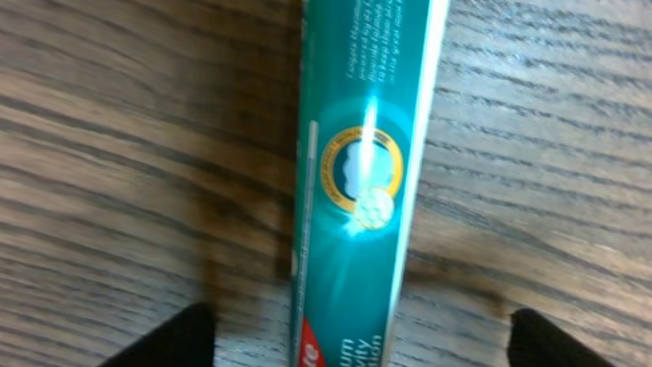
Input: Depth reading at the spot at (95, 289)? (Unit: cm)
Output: 10.3
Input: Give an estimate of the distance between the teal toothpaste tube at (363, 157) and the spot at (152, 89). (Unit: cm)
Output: 4.9
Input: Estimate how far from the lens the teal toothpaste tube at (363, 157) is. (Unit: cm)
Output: 7.4
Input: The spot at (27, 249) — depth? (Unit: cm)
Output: 10.2
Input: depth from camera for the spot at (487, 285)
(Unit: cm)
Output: 9.9
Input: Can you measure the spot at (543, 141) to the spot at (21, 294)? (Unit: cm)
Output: 12.2
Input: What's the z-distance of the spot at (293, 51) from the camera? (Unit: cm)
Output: 8.9
